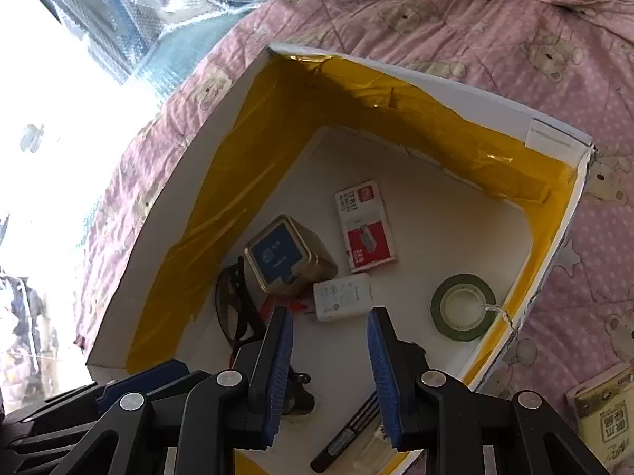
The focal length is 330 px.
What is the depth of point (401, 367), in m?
0.084
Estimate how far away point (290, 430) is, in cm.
24.2
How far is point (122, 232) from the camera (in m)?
0.431
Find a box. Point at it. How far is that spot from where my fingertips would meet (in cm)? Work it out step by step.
Where the fingertips would meet: at (328, 321), depth ≈ 12.9 cm
Box: at (359, 205), depth ≈ 26.1 cm
Ahead = object depth − fingertip depth = 26.1 − 12.9 = 13.2 cm
Right of the fingertips ≈ 2.6 cm
Down from the fingertips ≈ -5.8 cm
Straight-line distance = √(ahead² + right² + down²) = √(13.2² + 2.6² + (-5.8)²) = 14.7 cm
